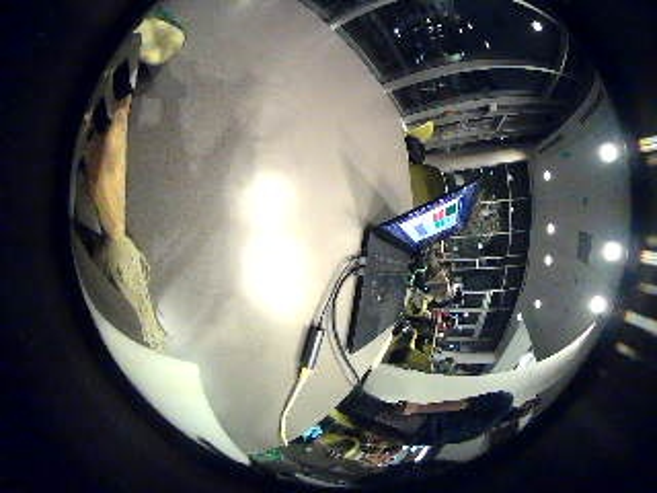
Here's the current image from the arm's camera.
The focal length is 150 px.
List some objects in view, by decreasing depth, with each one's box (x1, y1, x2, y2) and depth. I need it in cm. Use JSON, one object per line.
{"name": "yellow chair", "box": [407, 121, 435, 144], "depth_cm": 176.3}
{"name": "yellow chair", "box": [409, 164, 446, 207], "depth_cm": 94.7}
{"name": "black laptop", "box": [347, 181, 478, 353], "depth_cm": 37.7}

